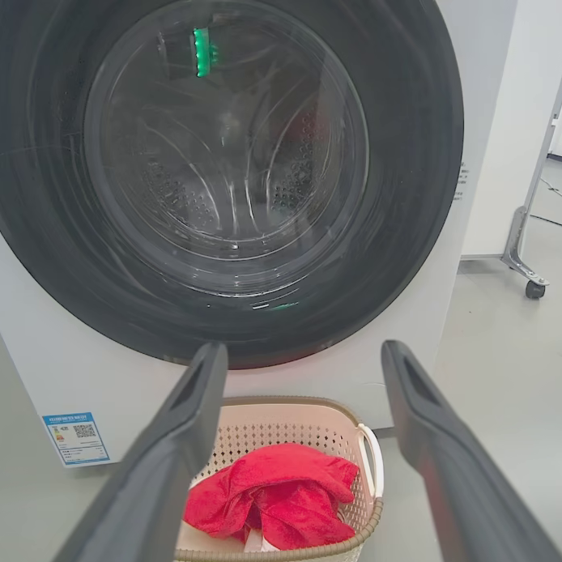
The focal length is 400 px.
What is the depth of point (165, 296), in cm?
44.6
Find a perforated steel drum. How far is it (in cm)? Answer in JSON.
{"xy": [232, 186], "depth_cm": 46.1}
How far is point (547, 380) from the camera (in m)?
0.811
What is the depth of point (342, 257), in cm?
45.7
